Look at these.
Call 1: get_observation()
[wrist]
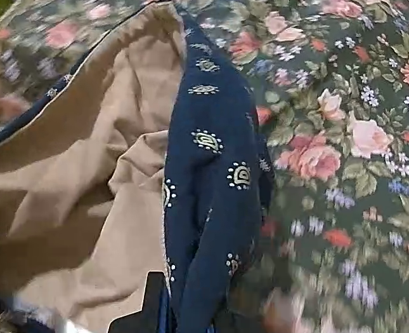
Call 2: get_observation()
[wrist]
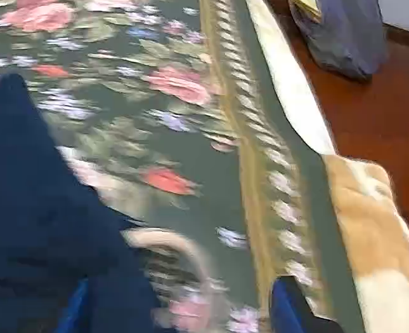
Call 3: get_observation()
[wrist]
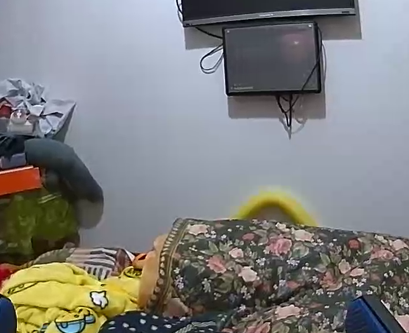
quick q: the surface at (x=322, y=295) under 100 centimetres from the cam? Yes
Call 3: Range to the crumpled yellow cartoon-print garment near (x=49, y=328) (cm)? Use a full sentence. The depth of the crumpled yellow cartoon-print garment near (x=49, y=328) is 62.0 centimetres.
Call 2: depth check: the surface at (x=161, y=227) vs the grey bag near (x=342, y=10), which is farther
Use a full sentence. Of the surface at (x=161, y=227) and the grey bag near (x=342, y=10), the one farther from the camera is the grey bag near (x=342, y=10).
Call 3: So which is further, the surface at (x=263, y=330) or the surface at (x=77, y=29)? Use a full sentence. Of the pair the surface at (x=263, y=330) and the surface at (x=77, y=29), the one farther out is the surface at (x=77, y=29).
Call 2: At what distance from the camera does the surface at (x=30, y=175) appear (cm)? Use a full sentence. The surface at (x=30, y=175) has a depth from the camera of 16.1 centimetres.
